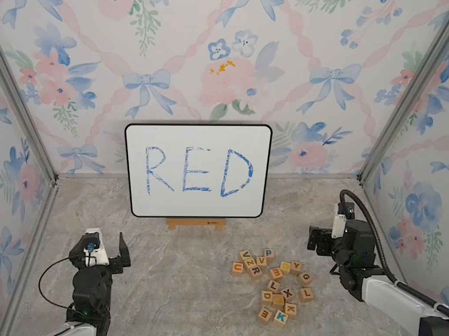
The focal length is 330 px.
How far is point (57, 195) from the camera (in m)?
1.20
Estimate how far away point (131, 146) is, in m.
0.94
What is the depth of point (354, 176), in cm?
126.8
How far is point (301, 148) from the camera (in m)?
1.18
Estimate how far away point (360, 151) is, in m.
1.20
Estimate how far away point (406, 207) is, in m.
1.04
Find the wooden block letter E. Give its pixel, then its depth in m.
(265, 314), 0.875 m
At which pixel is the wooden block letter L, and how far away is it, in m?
(306, 294), 0.912 m
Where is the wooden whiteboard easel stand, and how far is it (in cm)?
(219, 223), 104.1 cm
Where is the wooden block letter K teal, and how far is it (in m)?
(280, 318), 0.865 m
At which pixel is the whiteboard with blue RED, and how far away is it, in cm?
(175, 170), 98.4 cm
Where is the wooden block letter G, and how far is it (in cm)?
(306, 278), 94.2 cm
